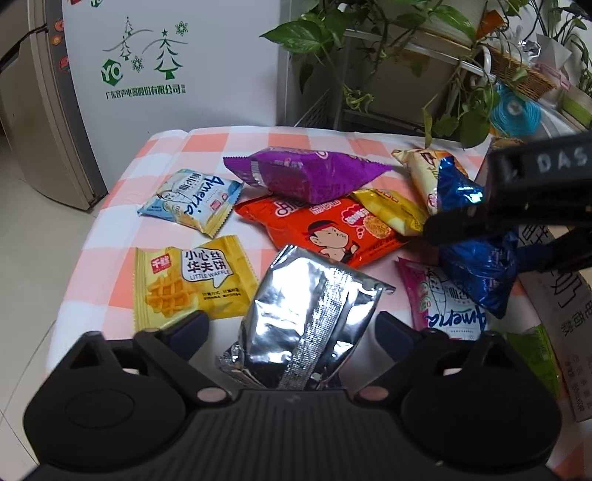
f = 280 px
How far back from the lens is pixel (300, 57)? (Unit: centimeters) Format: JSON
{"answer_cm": 36.2}
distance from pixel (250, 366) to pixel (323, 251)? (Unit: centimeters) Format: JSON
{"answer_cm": 8.2}
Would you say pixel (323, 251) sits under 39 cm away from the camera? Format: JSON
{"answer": true}
